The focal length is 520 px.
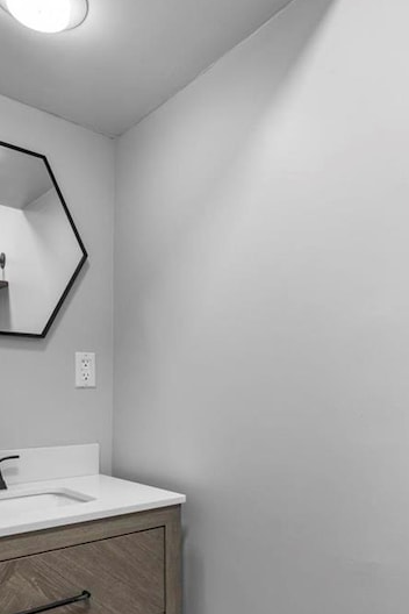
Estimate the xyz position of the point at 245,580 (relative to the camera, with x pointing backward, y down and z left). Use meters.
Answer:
(-1.30, 0.75, -0.11)

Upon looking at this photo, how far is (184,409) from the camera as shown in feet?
5.36

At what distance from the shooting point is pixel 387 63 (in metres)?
1.16

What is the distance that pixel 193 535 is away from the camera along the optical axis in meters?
1.51

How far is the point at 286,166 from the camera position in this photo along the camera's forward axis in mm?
1377

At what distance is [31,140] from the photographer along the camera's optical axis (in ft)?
6.62

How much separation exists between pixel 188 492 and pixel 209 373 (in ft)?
1.26

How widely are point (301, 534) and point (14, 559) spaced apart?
2.22 ft

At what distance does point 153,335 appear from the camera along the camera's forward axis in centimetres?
184

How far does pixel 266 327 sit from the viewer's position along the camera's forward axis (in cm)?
136

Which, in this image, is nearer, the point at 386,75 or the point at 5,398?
the point at 386,75

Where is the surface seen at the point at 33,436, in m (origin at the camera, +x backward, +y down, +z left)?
(-1.85, 0.47, 0.61)

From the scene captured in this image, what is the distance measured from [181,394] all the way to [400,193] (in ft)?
2.95

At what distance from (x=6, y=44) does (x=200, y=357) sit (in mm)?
1062

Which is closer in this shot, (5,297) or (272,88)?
(272,88)

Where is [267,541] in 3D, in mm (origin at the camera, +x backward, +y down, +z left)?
(-1253, 609, -163)

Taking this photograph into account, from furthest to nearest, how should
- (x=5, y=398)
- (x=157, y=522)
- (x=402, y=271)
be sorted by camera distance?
(x=5, y=398) → (x=157, y=522) → (x=402, y=271)

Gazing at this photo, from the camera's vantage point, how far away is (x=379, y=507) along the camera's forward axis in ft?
3.31

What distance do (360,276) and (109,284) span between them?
1.21 meters

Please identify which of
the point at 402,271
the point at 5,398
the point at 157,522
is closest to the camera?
the point at 402,271

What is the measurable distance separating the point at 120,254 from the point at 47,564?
1210mm

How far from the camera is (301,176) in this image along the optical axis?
4.37 feet

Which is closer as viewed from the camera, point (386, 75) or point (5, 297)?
point (386, 75)
